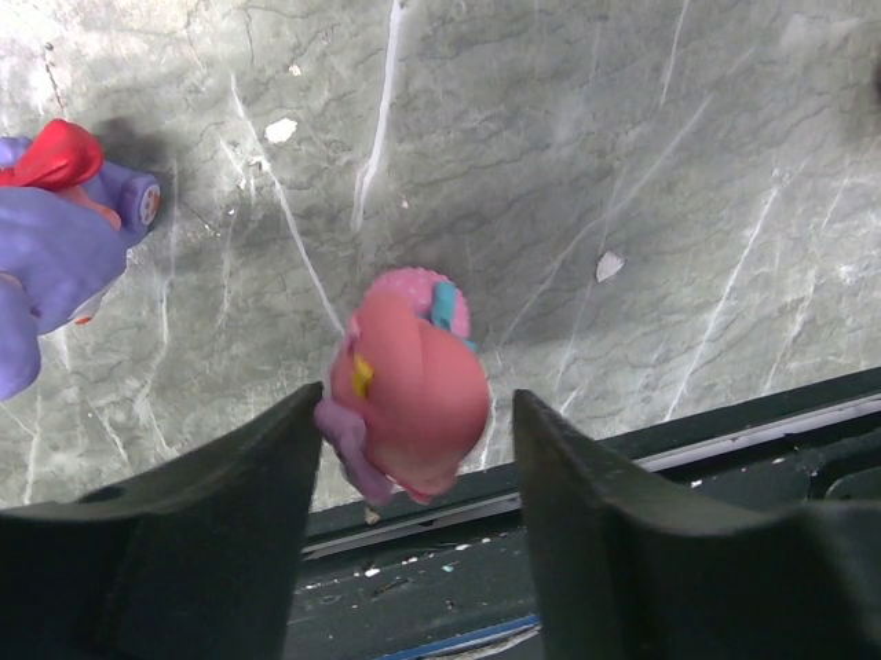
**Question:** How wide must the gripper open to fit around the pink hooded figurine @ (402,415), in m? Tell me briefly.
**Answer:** From the image, the width of the pink hooded figurine @ (402,415) is estimated at 0.039m.

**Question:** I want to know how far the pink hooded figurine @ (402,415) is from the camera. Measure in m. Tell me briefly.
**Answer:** Seen from the camera, the pink hooded figurine @ (402,415) lies at a depth of 0.121m.

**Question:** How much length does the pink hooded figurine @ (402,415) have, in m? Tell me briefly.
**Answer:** Measured along its longest side, the pink hooded figurine @ (402,415) is about 0.061m.

